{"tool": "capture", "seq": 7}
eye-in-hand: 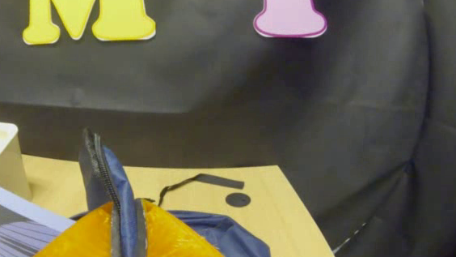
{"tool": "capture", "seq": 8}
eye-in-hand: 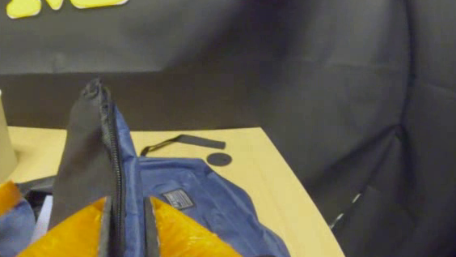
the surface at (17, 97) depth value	52.2 cm
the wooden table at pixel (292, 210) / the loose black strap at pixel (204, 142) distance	30.2 cm
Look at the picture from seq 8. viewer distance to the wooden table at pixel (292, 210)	44.5 cm
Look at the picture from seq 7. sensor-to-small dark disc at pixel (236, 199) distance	58.0 cm
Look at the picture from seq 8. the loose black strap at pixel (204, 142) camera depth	64.3 cm
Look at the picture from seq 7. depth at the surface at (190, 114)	58.4 cm
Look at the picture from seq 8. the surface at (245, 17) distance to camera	52.6 cm
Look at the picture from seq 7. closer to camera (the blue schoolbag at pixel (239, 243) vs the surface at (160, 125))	the blue schoolbag at pixel (239, 243)
